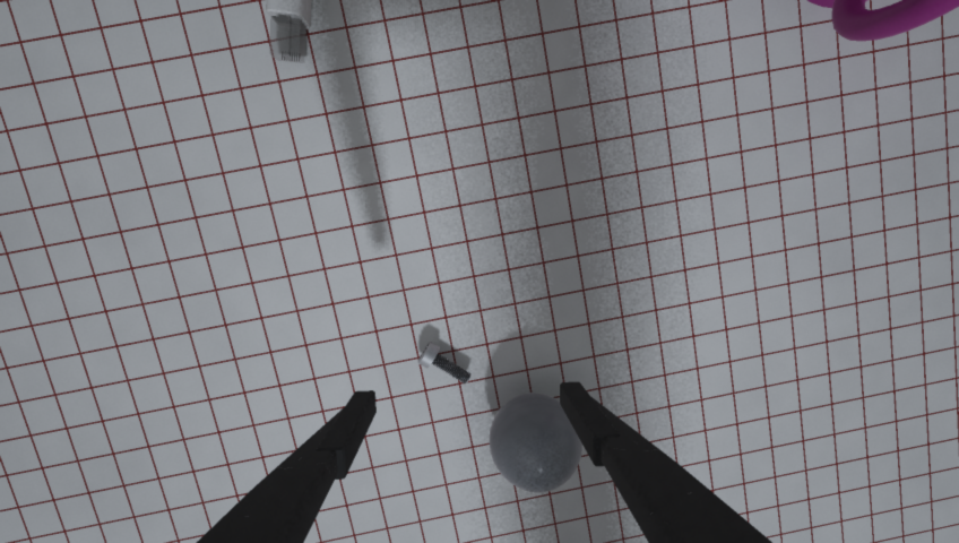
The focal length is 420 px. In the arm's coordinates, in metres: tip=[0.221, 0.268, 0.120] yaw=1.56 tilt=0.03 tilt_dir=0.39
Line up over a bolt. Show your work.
Bolt: at (442, 363)
Where the gripper would land: (465, 347)
Error right in the picture ≈ -0.011 m
Error up in the picture ≈ -0.005 m
Picture right, in the arm's axes = (cos(yaw), sin(yaw)) = (cos(1.56), sin(1.56)) = (0.011, 1.000)
Picture up, in the arm's axes = (-sin(yaw), cos(yaw)) = (-1.000, 0.011)
Move = error right × picture right + error up × picture up = -0.011 × (0.011, 1.000) + (-0.005) × (-1.000, 0.011) = (0.005, -0.011) m
Goal = tip + move = (0.221, 0.268) + (0.005, -0.011) = (0.226, 0.257) m
Length of the move = √(0.005² + (-0.011)²) = 0.012 m
Lined up to begin with (within 0.02 m)? 0.012 < 0.02, so yes
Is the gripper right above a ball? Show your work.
Ball: at (534, 442)
Where the gripper would land: (465, 347)
Error right in the picture ≈ 0.026 m
Error up in the picture ≈ -0.029 m
Picture right, in the arm's axes = (cos(yaw), sin(yaw)) = (cos(1.56), sin(1.56)) = (0.011, 1.000)
Picture up, in the arm's axes = (-sin(yaw), cos(yaw)) = (-1.000, 0.011)
Move = error right × picture right + error up × picture up = 0.026 × (0.011, 1.000) + (-0.029) × (-1.000, 0.011) = (0.029, 0.026) m
Goal = tip + move = (0.221, 0.268) + (0.029, 0.026) = (0.250, 0.294) m
Length of the move = √(0.029² + 0.026²) = 0.039 m
Lined up (within 0.02 m)? 0.039 ≥ 0.02, so no
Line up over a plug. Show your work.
Plug: at (288, 28)
Where the gripper would land: (465, 347)
Error right in the picture ≈ -0.066 m
Error up in the picture ≈ 0.137 m
Picture right, in the arm's axes = (cos(yaw), sin(yaw)) = (cos(1.56), sin(1.56)) = (0.011, 1.000)
Picture up, in the arm's axes = (-sin(yaw), cos(yaw)) = (-1.000, 0.011)
Move = error right × picture right + error up × picture up = -0.066 × (0.011, 1.000) + 0.137 × (-1.000, 0.011) = (-0.138, -0.064) m
Goal = tip + move = (0.221, 0.268) + (-0.138, -0.064) = (0.083, 0.204) m
Length of the move = √((-0.138)² + (-0.064)²) = 0.152 m
Lined up to begin with (within 0.02 m)? 0.152 ≥ 0.02, so no
